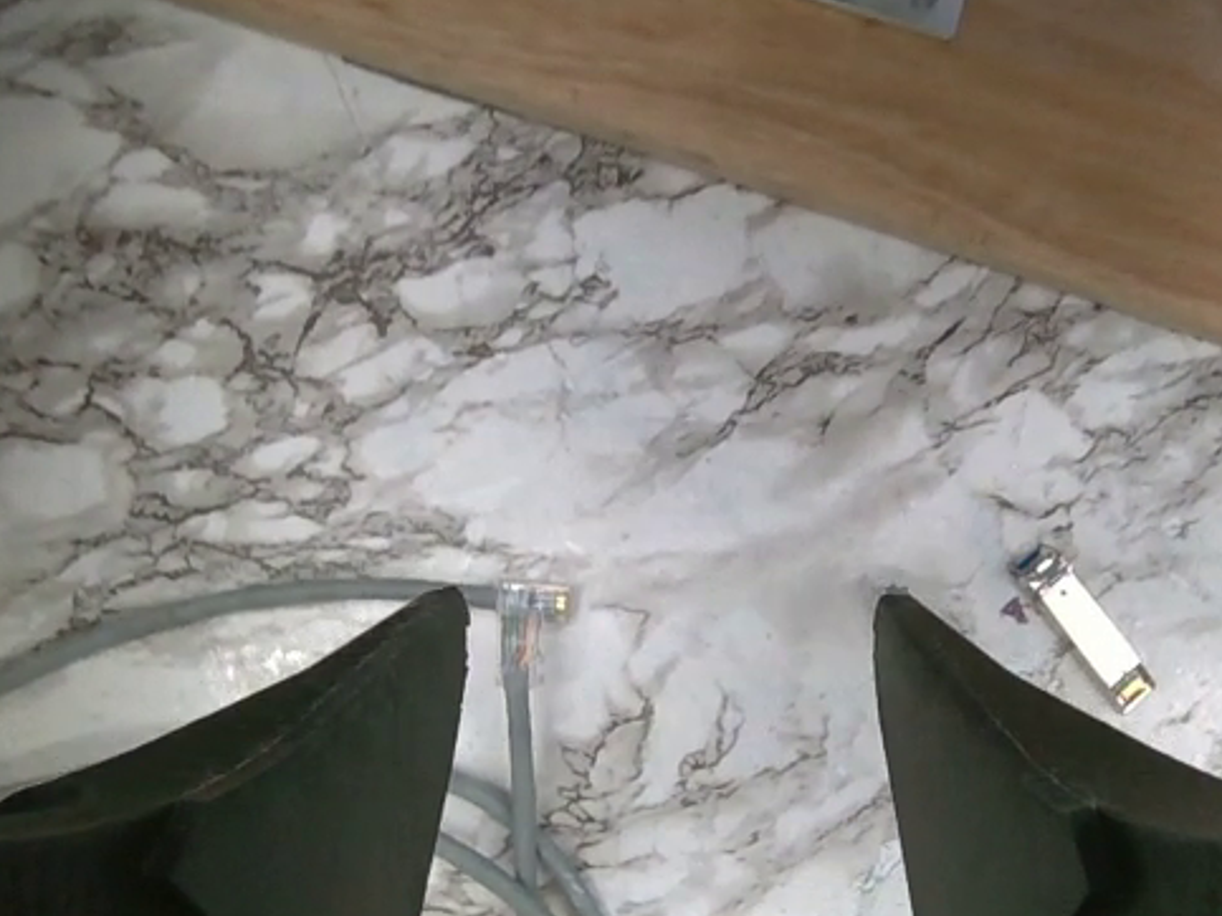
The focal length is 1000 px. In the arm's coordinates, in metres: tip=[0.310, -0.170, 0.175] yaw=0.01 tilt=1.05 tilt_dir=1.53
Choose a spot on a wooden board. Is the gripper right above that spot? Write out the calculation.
Wooden board: at (1170, 125)
Where the gripper would land: (643, 639)
Gap right in the image ≈ 0.174 m
Gap up in the image ≈ 0.171 m
Image right, in the arm's axes = (cos(yaw), sin(yaw)) = (cos(0.01), sin(0.01)) = (1.000, 0.010)
Image up, in the arm's axes = (-sin(yaw), cos(yaw)) = (-0.010, 1.000)
Move = gap right * image right + gap up * image up = 0.174 * (1.000, 0.010) + 0.171 * (-0.010, 1.000) = (0.172, 0.173) m
New position = tip + move = (0.310, -0.170) + (0.172, 0.173) = (0.482, 0.003) m
Length of the move = sqrt(0.172^2 + 0.173^2) = 0.244 m
Lined up (within 0.02 m)? 0.244 >= 0.02, so no
